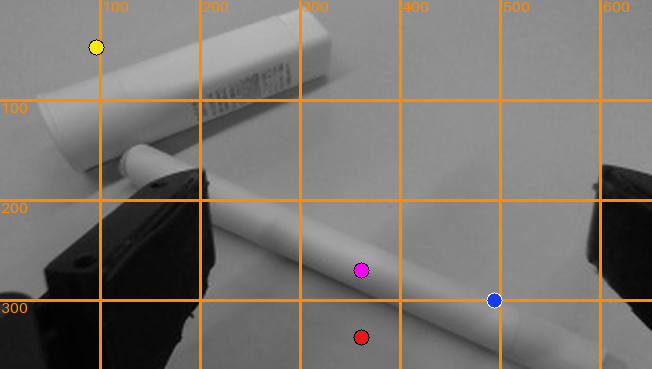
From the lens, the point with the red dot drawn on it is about 120mm away.
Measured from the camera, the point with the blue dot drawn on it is 114mm away.
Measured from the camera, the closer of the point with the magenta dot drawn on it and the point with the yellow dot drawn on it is the point with the magenta dot drawn on it.
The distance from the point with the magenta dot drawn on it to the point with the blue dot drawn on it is 35mm.
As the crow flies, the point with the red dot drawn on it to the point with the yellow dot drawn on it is 143mm.
